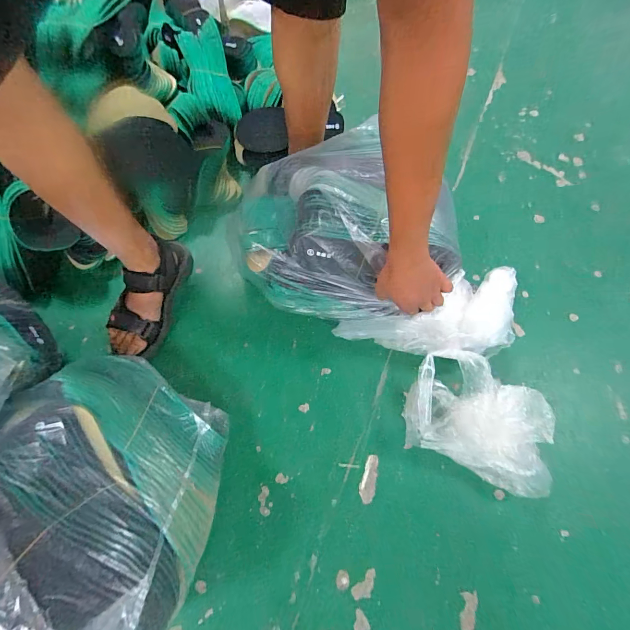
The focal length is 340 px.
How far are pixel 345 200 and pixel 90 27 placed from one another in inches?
27.86

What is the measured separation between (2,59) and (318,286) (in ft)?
1.50

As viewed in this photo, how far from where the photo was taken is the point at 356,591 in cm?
50.5

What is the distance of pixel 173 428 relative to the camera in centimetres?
50.7

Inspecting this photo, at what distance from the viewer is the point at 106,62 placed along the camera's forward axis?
73.6 centimetres

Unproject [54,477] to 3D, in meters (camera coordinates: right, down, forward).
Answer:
(-0.291, 0.181, 0.386)

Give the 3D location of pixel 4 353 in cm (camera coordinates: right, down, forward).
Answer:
(-42.5, 5.3, 47.1)

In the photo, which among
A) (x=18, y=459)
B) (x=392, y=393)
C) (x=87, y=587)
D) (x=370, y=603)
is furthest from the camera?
(x=392, y=393)

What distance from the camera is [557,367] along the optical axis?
670 mm

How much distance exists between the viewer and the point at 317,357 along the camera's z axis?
2.180 ft

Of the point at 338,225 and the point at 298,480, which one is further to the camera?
the point at 298,480

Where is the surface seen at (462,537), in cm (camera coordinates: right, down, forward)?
(22.8, 34.5, 53.5)

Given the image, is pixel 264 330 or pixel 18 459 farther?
pixel 264 330

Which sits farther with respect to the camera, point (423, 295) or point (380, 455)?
point (380, 455)

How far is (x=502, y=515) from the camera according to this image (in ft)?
1.79

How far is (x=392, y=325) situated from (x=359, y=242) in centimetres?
16.7

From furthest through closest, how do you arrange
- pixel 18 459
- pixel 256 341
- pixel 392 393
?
pixel 256 341, pixel 392 393, pixel 18 459

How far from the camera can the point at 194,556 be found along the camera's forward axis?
0.44 m

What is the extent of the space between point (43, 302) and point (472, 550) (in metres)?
0.89

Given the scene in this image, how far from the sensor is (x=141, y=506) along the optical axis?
0.42 m

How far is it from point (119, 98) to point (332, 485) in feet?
2.91

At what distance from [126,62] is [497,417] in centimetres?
101.7

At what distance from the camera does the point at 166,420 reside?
509 millimetres
